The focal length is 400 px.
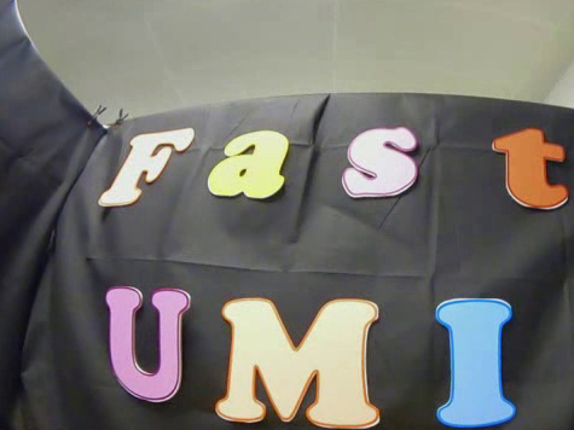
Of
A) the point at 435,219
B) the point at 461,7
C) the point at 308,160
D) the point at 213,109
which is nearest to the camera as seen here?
the point at 435,219

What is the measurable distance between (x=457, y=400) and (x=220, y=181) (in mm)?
1009

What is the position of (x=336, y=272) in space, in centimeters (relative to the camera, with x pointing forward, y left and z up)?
(97.2, -12.5, -16.4)

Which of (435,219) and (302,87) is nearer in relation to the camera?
(435,219)

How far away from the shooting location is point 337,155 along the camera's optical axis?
1.210 m

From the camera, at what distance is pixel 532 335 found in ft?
2.365

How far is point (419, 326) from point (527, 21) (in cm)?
269.6

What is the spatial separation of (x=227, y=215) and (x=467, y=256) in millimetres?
705

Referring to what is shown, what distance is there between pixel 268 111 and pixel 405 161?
1.940 feet

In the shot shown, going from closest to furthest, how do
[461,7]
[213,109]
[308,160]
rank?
[308,160] → [213,109] → [461,7]

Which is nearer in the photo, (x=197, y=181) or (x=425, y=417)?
(x=425, y=417)

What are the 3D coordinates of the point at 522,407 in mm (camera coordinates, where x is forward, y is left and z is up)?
(636, -491, -480)

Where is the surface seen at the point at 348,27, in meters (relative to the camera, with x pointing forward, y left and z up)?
(2.812, -0.299, 1.722)

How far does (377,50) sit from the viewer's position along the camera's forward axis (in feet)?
9.663

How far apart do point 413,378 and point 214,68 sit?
364.1 centimetres

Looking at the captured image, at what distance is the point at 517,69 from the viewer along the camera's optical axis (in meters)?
2.603

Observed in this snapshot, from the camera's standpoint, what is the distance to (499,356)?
0.718 meters

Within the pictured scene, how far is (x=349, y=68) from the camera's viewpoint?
3.215 metres

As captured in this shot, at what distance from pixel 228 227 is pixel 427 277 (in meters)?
0.595

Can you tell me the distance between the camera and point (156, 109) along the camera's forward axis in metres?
4.312

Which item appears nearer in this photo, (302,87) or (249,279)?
(249,279)

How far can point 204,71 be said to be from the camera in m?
3.633

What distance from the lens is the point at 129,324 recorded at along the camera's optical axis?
3.517ft
